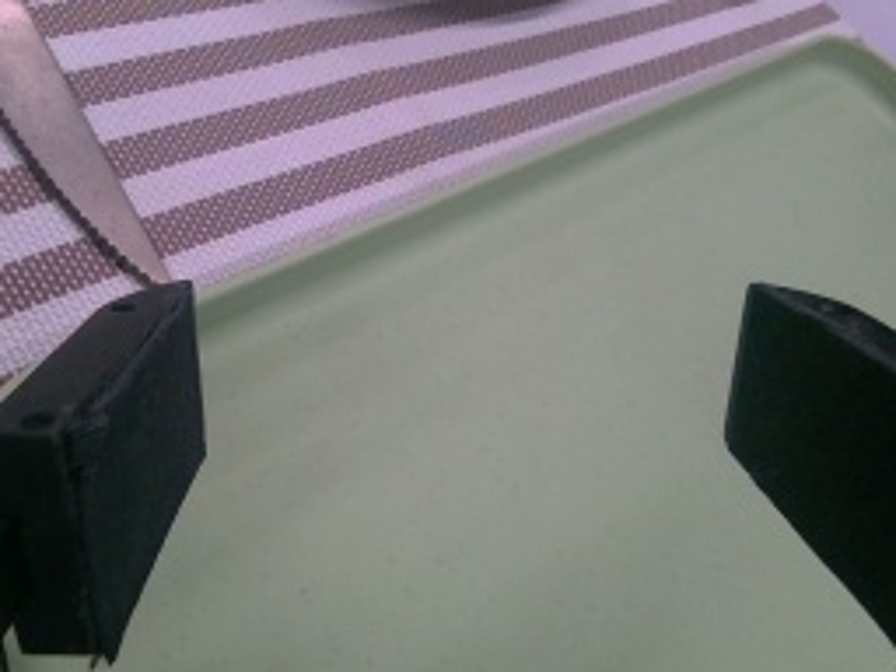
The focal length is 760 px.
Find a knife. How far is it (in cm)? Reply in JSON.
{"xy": [40, 92], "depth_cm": 17.6}
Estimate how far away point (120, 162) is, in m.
0.178
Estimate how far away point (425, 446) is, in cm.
16.8
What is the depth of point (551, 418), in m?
0.183
